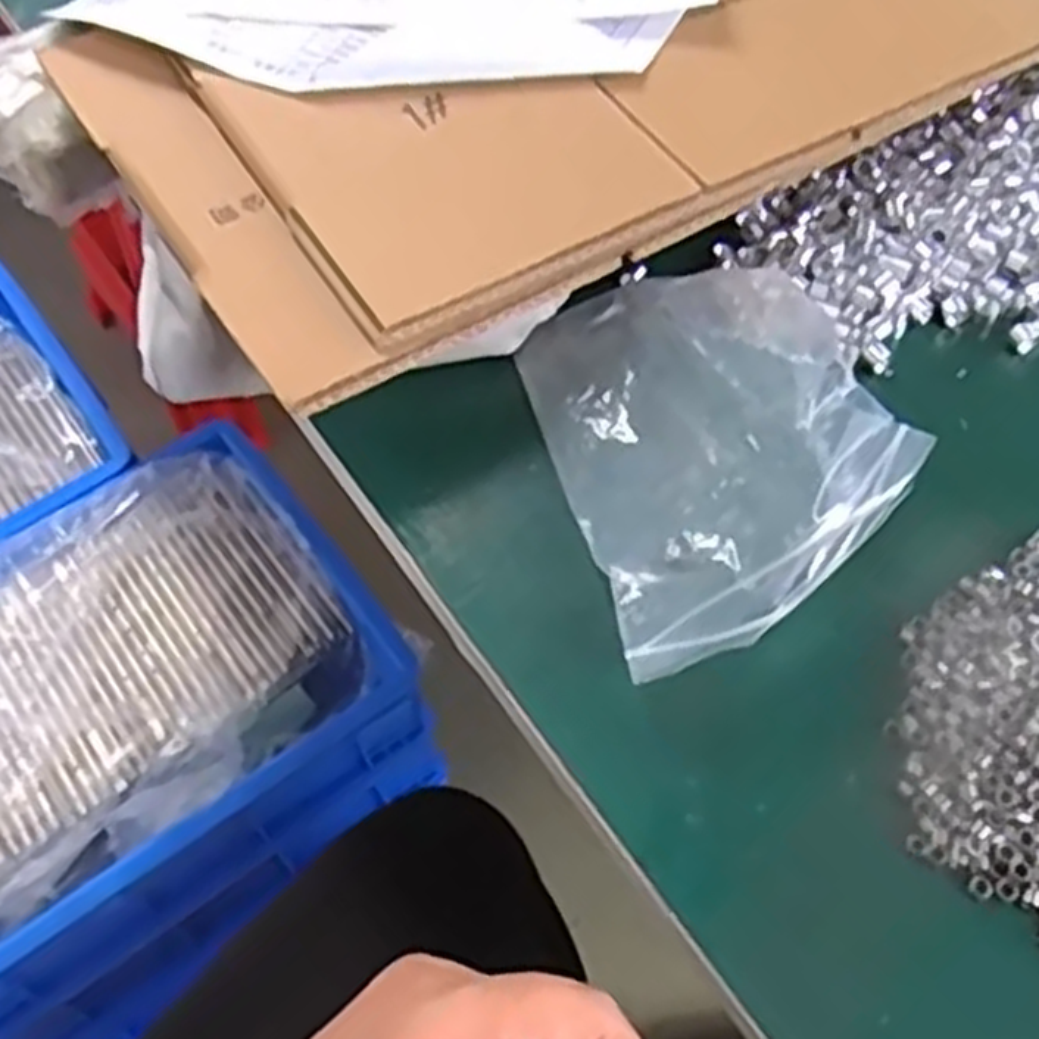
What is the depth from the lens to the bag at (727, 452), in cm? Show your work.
Edges: (623, 286), (753, 644)
Real size parallel to the image plane ≈ 15.6 cm
Size in pixels = sqrt((753 - 623)^2 + (644 - 286)^2) = 381 px
Focal length ≈ 1110 px
Distance = focal length * real size / size in pixels = 1110 * 15.6 / 381 = 45.4 cm
